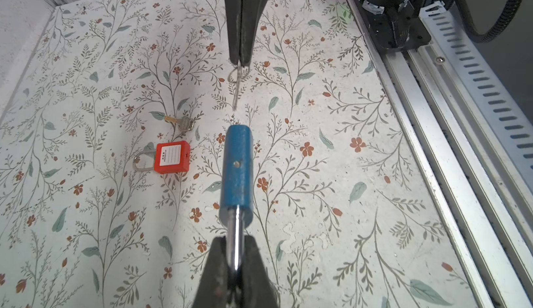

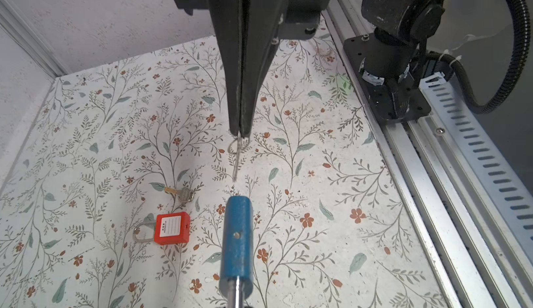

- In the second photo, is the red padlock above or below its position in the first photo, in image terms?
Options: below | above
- below
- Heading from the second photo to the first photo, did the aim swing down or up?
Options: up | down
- down
